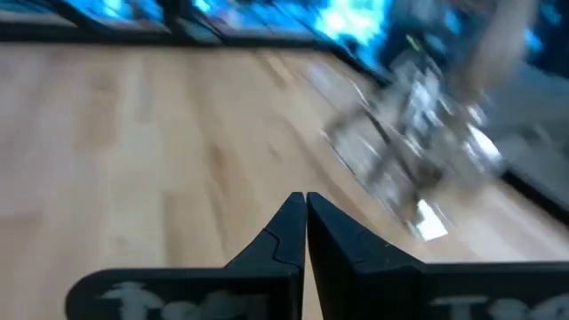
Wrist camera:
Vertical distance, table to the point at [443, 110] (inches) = 2.9
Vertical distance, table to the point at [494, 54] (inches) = 5.7
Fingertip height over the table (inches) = 5.1
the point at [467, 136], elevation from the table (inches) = 2.0
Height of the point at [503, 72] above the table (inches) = 5.2
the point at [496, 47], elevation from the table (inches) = 6.0
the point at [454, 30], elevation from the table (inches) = 6.1
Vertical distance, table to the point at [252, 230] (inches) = 0.0
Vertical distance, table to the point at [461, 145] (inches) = 1.7
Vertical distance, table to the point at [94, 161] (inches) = 0.0
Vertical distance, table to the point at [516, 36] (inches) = 6.4
